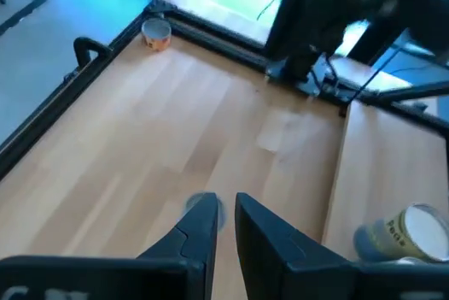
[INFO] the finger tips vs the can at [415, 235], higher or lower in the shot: Higher.
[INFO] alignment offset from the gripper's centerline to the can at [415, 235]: 247 millimeters to the right and 144 millimeters down.
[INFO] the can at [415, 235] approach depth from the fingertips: 179 millimeters.
